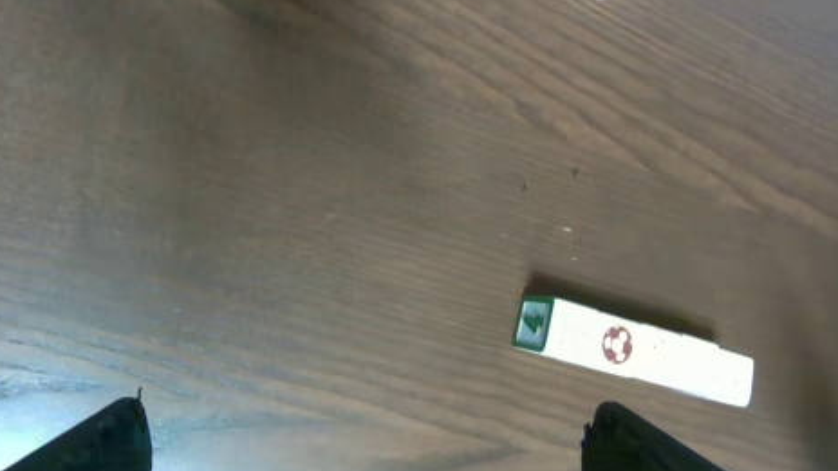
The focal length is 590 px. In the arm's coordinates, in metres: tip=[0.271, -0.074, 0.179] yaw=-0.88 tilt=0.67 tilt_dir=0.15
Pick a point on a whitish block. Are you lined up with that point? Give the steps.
Whitish block: pixel (571, 332)
Where the gripper would land if lowered vertically: (211, 337)
Gap right in the image ~ 0.176 m
Gap up in the image ~ 0.001 m
Image right, in the arm's axes = (cos(yaw), sin(yaw)) = (cos(-0.88), sin(-0.88)) = (0.637, -0.771)
Image up, in the arm's axes = (-sin(yaw), cos(yaw)) = (0.771, 0.637)
Move = gap right * image right + gap up * image up = 0.176 * (0.637, -0.771) + 0.001 * (0.771, 0.637) = (0.113, -0.135) m
Goal = tip + move = (0.271, -0.074) + (0.113, -0.135) = (0.384, -0.209) m
Length of the move = sqrt(0.113**2 + (-0.135)**2) = 0.176 m
Lined up (within 0.02 m)? 0.176 >= 0.02, so no
